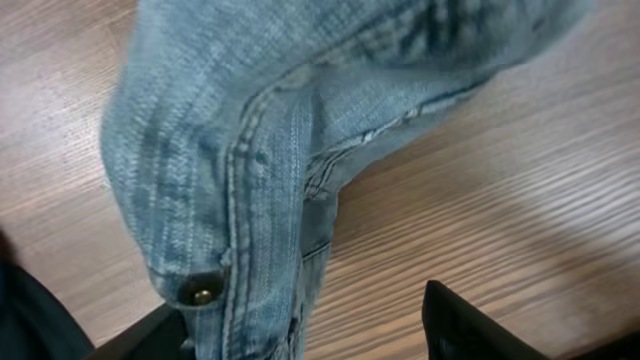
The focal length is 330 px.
### Compute the left/right, up/down and forward/back components of the move to the black garment located at (43, 335), in the hand frame. (in cm)
left 22.9 cm, down 16.0 cm, forward 11.1 cm

